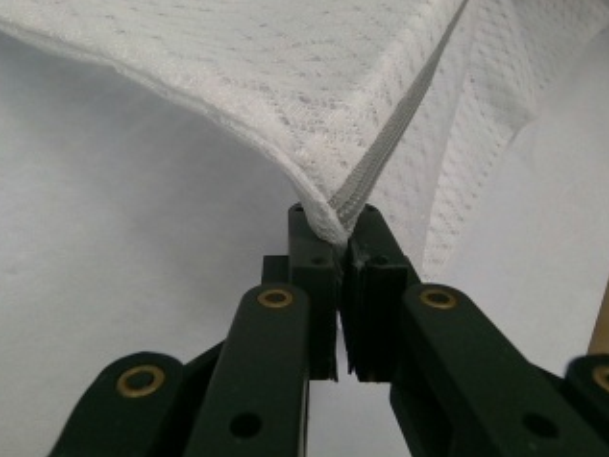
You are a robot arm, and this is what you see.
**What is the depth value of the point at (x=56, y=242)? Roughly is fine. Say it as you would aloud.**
One hundred millimetres.

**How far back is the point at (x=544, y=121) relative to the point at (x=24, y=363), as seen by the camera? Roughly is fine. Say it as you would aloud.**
One hundred four millimetres.

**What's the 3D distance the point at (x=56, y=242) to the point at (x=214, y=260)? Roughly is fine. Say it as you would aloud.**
Forty millimetres.

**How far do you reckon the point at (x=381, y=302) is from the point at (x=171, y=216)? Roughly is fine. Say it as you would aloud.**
Sixty-five millimetres.

